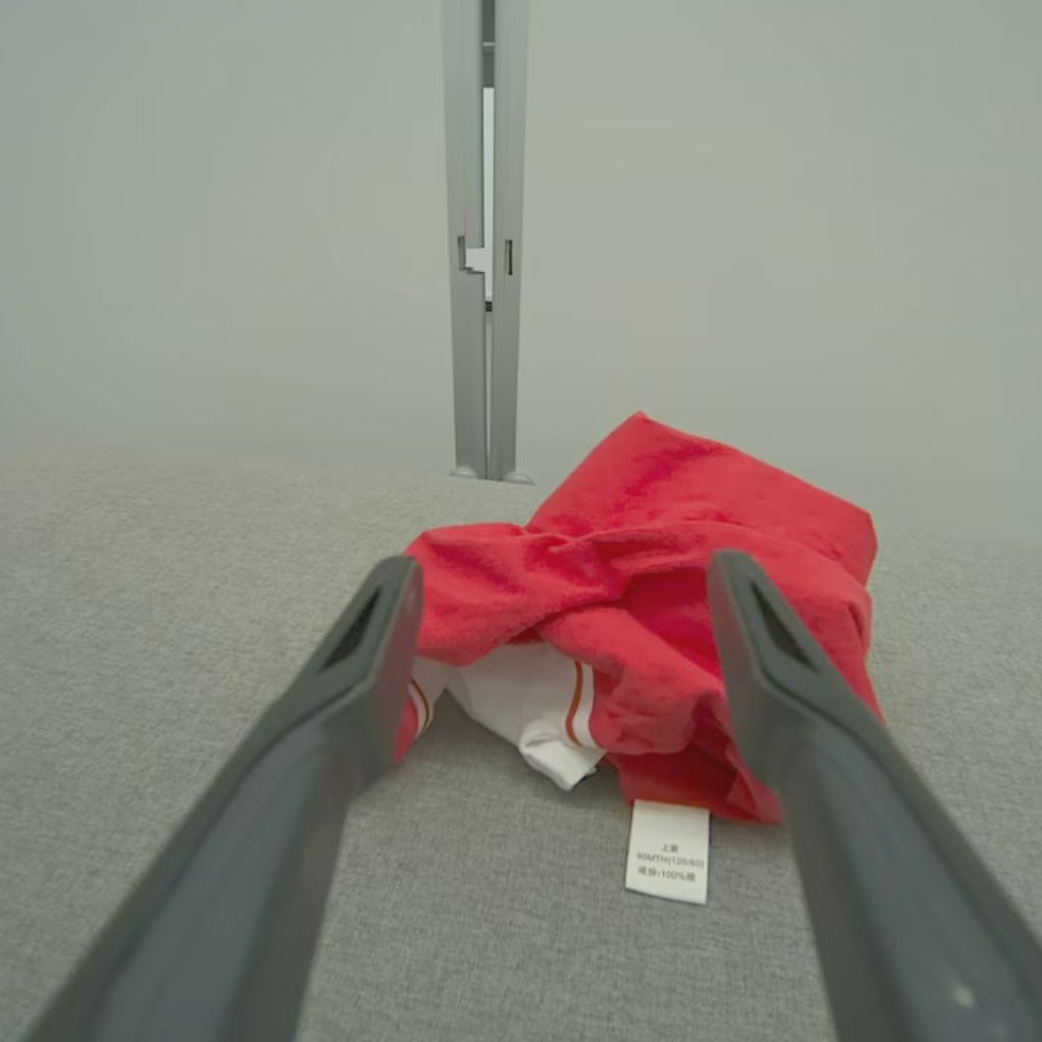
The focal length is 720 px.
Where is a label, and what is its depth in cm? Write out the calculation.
Pixel: (667, 851)
Opposite edges: (664, 899), (675, 804)
Apparent size = √((675 − 664)² + (899 − 804)²) = 96 px
Physical size ≈ 3.1 cm
Depth = focal length × physical size ÷ apparent size = 720 × 3.1 ÷ 96 = 23.2 cm
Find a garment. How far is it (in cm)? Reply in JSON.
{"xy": [625, 579], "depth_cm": 25.1}
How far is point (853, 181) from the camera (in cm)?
67.6
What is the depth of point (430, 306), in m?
0.80
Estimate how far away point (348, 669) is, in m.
0.09
